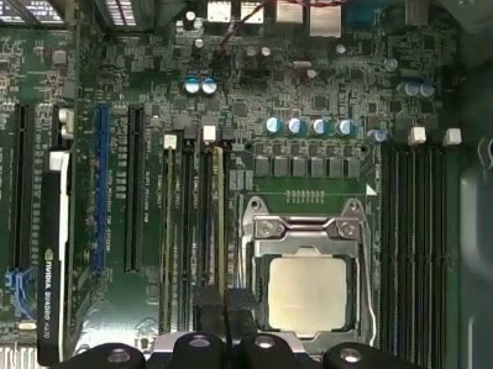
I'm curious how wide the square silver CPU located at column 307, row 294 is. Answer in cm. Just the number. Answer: 4.4
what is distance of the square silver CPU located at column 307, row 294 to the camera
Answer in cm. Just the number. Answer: 26.6
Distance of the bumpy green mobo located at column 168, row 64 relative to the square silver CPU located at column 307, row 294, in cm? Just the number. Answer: 14.8
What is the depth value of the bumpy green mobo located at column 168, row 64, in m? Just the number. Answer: 0.276
